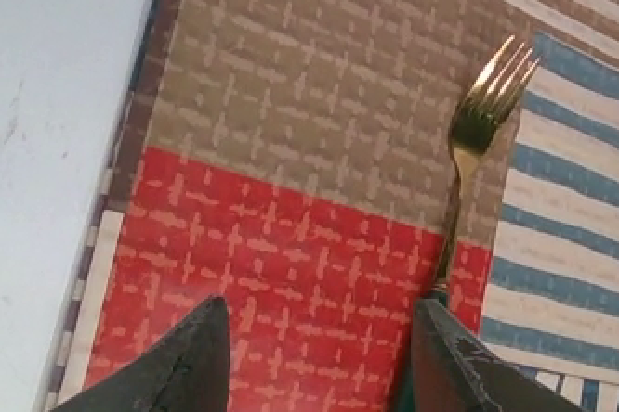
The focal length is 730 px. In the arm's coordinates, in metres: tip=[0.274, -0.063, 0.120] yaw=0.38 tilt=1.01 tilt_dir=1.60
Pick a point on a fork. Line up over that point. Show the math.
Fork: at (486, 106)
Where the gripper would land: (168, 295)
Gap right in the picture ≈ 0.137 m
Gap up in the picture ≈ 0.077 m
Picture right, in the arm's axes = (cos(yaw), sin(yaw)) = (cos(0.38), sin(0.38)) = (0.929, 0.371)
Picture up, in the arm's axes = (-sin(yaw), cos(yaw)) = (-0.371, 0.929)
Move = gap right × picture right + gap up × picture up = 0.137 × (0.929, 0.371) + 0.077 × (-0.371, 0.929) = (0.099, 0.122) m
Goal = tip + move = (0.274, -0.063) + (0.099, 0.122) = (0.373, 0.059) m
Distance to move = √(0.099² + 0.122²) = 0.157 m
Lined up before moving (within 0.02 m)? 0.157 ≥ 0.02, so no
